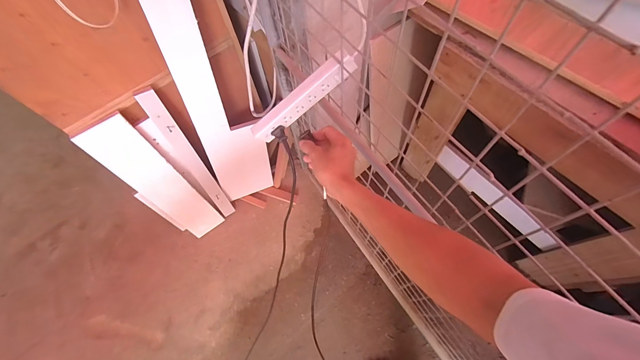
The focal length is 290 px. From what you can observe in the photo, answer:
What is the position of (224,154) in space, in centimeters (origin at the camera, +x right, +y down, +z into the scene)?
(-36.6, -10.0, 112.2)

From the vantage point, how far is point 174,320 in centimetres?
124.0

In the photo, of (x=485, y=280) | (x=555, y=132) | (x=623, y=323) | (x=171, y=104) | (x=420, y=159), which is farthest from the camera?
(x=420, y=159)

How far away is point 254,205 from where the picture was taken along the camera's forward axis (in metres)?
1.37

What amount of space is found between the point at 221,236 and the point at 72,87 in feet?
2.58

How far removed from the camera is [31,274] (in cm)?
122.0

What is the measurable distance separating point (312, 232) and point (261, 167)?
387 mm

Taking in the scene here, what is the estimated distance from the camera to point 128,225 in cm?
136.3

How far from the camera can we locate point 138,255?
1292mm

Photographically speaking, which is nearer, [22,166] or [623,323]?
[623,323]

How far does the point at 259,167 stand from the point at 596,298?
1.33 metres

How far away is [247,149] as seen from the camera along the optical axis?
1.17 metres

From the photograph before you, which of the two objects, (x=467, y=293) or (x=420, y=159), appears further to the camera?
(x=420, y=159)

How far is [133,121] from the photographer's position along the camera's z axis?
0.85 m

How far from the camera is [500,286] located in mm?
310

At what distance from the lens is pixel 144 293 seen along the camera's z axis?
1.25 meters

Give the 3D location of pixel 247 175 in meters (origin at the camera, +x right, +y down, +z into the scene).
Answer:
(-0.311, -0.017, 1.255)

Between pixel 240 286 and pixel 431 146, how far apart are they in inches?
39.91

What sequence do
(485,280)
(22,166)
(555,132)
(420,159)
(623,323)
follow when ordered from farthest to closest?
(22,166), (420,159), (555,132), (485,280), (623,323)

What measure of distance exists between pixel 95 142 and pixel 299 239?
85.1 cm

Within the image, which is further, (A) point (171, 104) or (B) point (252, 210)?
(B) point (252, 210)

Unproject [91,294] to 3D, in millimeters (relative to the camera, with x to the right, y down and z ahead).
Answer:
(-956, 478, 1224)

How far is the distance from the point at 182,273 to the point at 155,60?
903 millimetres
